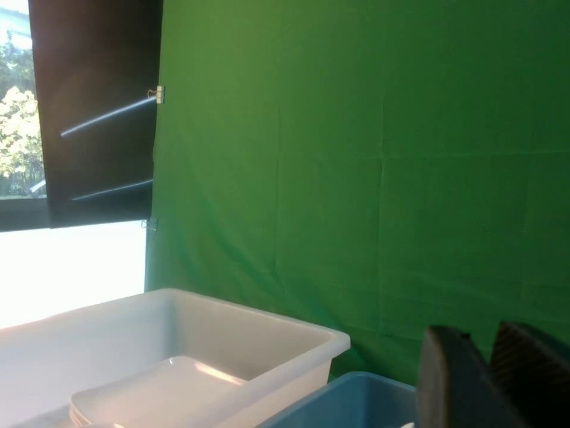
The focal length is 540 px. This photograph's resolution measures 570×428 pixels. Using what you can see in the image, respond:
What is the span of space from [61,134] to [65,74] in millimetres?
122

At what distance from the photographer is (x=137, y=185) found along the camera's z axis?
1111 mm

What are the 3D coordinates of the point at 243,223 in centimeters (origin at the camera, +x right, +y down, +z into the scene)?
(-7.1, 1.7, 91.7)

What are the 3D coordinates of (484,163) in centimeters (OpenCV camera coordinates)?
(24.5, -6.2, 66.6)

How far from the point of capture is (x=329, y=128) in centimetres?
80.2

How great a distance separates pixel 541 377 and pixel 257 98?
82.7 centimetres

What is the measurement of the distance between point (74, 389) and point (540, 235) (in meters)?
0.70

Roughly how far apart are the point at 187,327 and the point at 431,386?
914mm

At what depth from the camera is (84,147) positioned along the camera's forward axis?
1.15m

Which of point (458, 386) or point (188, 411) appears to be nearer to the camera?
point (458, 386)

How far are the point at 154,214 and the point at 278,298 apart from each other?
333mm

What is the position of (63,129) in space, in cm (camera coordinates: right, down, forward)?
(-46.3, -17.5, 113.0)

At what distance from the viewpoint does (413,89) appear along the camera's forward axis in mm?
719

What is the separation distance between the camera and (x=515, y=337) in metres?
0.10

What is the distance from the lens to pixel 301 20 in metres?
0.82

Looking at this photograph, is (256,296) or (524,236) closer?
(524,236)

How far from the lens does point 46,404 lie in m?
0.79

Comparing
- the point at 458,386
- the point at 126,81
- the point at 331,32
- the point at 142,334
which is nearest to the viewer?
the point at 458,386

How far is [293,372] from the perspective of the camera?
672 millimetres

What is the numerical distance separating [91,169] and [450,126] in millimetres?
784

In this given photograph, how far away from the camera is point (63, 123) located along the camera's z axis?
112.8 centimetres

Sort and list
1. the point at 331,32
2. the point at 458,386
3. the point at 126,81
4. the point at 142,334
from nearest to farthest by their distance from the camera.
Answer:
the point at 458,386 < the point at 331,32 < the point at 142,334 < the point at 126,81

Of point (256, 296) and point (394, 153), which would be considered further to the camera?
point (256, 296)
